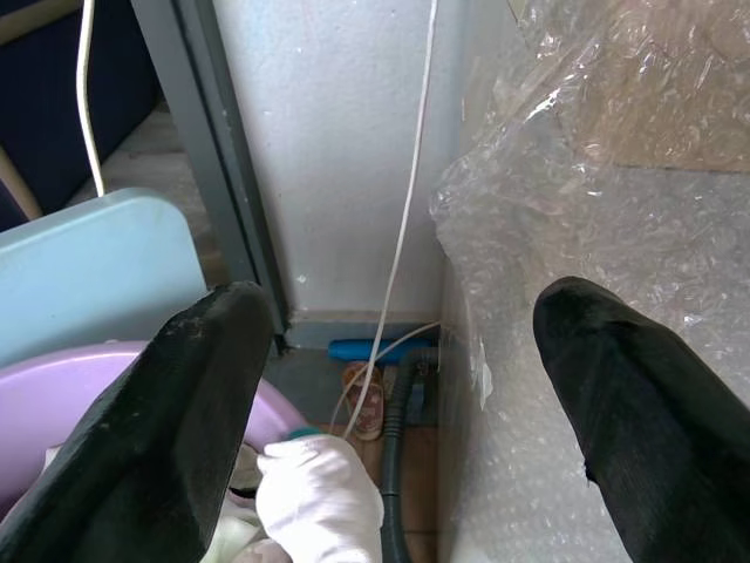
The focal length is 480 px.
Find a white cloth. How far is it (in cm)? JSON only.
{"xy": [319, 504], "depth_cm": 25.0}
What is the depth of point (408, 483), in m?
0.835
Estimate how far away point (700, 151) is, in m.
0.121
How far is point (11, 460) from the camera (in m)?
0.348
